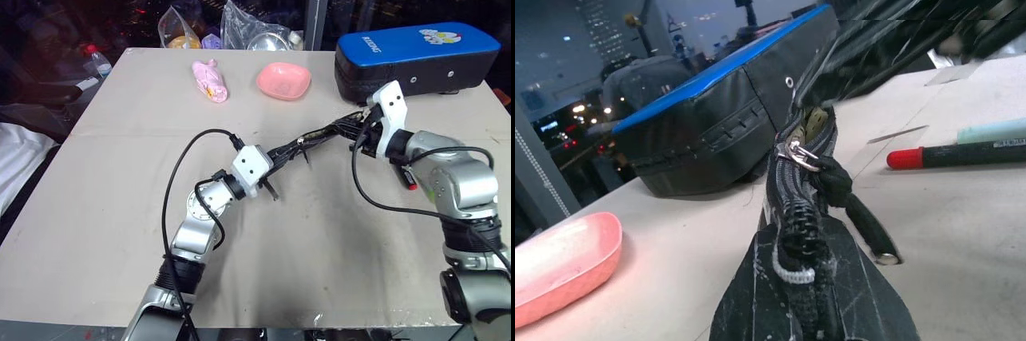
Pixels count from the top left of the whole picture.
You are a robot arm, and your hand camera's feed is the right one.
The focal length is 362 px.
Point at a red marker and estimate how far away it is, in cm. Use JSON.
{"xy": [967, 153], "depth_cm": 30.3}
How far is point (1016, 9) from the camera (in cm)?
12.8
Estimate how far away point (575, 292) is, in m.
0.325
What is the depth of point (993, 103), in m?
0.395
